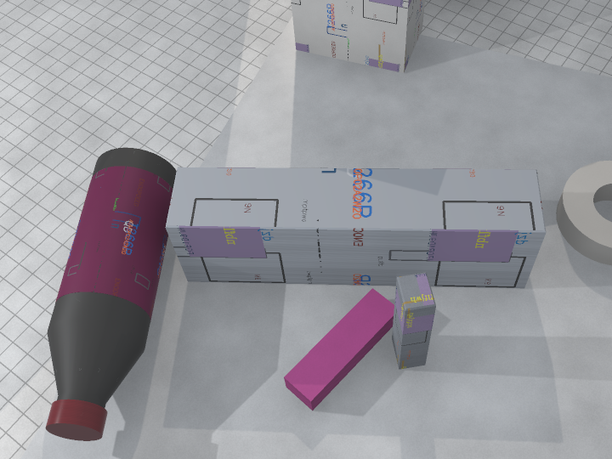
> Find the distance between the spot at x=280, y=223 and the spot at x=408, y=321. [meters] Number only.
0.092
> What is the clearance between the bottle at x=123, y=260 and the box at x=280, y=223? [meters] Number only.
0.011
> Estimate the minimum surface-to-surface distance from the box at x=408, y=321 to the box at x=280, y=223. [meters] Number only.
0.033
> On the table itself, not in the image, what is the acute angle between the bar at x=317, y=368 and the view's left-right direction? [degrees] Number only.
46
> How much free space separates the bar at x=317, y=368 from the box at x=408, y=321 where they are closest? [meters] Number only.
0.005
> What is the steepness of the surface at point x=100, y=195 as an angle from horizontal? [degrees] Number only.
19
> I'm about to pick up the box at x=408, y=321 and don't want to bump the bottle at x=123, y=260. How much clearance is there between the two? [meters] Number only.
0.143
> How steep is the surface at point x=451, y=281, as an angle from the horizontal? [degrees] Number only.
90
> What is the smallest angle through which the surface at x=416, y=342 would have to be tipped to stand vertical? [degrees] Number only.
0
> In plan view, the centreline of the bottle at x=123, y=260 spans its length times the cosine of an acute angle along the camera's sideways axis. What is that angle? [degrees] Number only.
86
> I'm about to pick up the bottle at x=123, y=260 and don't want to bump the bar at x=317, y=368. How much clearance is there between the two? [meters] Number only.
0.083
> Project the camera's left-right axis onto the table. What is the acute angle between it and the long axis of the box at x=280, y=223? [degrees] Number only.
3
